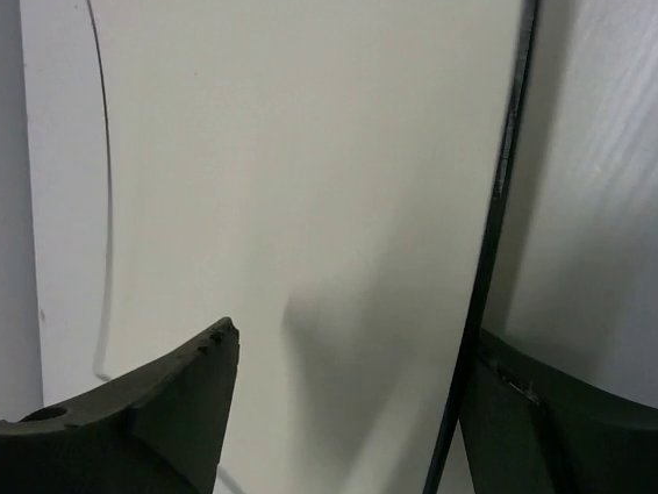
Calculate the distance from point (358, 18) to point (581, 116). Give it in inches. 3.0 inches.
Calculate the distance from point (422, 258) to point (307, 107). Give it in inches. 2.7 inches.
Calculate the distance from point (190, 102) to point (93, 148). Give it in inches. 4.1 inches.
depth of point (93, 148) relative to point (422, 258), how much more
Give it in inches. 5.0 inches.
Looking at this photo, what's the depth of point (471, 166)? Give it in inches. 5.2 inches.
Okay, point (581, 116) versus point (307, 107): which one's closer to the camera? Point (581, 116).
